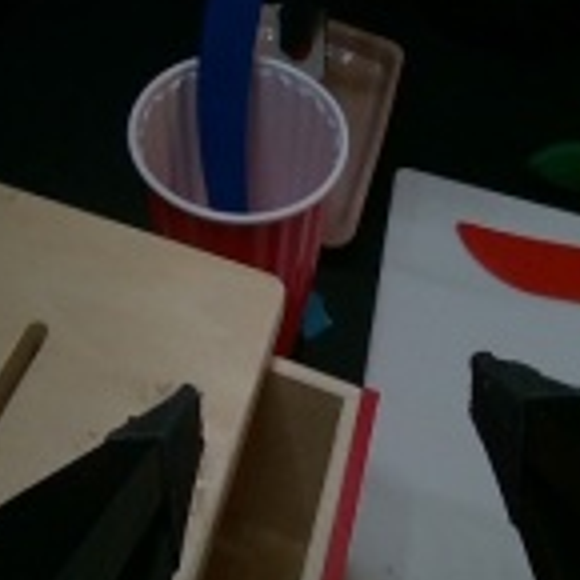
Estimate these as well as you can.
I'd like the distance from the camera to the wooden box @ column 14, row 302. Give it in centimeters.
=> Estimated at 21.1 cm.
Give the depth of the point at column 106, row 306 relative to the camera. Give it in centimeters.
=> Its depth is about 21.3 cm.
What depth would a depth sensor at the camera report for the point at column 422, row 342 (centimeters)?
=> Its depth is about 34.3 cm.
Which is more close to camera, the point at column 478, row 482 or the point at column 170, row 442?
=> The point at column 170, row 442, by the look of it.
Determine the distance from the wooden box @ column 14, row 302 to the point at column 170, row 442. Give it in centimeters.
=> About 11.4 cm apart.
